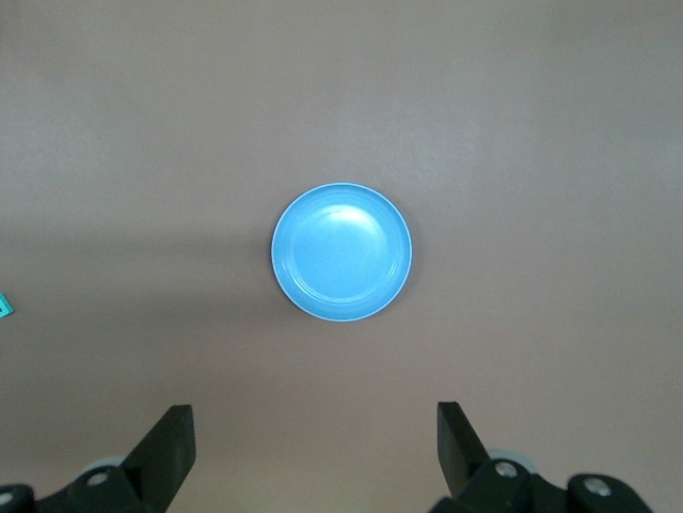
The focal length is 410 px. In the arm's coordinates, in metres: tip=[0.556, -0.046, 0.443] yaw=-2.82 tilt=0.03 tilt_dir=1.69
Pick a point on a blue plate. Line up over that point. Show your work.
Blue plate: pixel (343, 248)
Going straight down, the gripper lands at: (335, 255)
Offset right in the image ≈ 0.012 m
Offset up in the image ≈ 0.010 m
Image right, in the arm's axes = (cos(yaw), sin(yaw)) = (cos(-2.82), sin(-2.82)) = (-0.949, -0.316)
Image up, in the arm's axes = (-sin(yaw), cos(yaw)) = (0.316, -0.949)
Move = offset right × image right + offset up × image up = 0.012 × (-0.949, -0.316) + 0.010 × (0.316, -0.949) = (-0.008, -0.013) m
Goal = tip + move = (0.556, -0.046) + (-0.008, -0.013) = (0.548, -0.059) m
Distance to move = √((-0.008)² + (-0.013)²) = 0.015 m
Already lined up (within 0.02 m)? 0.015 < 0.02, so yes
